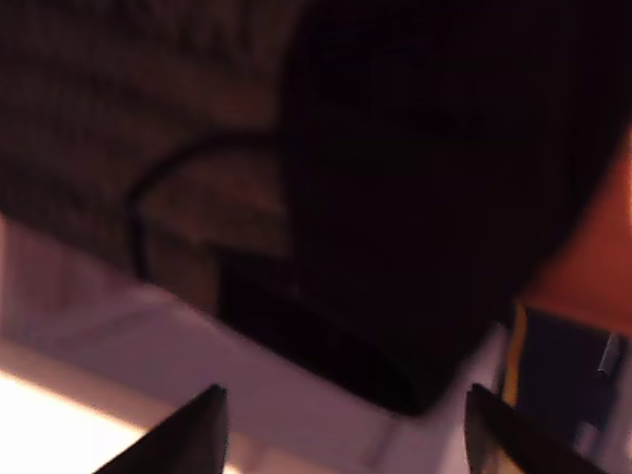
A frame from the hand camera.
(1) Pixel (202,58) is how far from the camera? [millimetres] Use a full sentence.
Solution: In this image, the depth of pixel (202,58) is roughly 215 mm.
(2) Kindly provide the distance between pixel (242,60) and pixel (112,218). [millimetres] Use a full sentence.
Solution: Between pixel (242,60) and pixel (112,218), the distance is 70 mm.
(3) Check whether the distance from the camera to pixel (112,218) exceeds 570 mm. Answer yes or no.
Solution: no
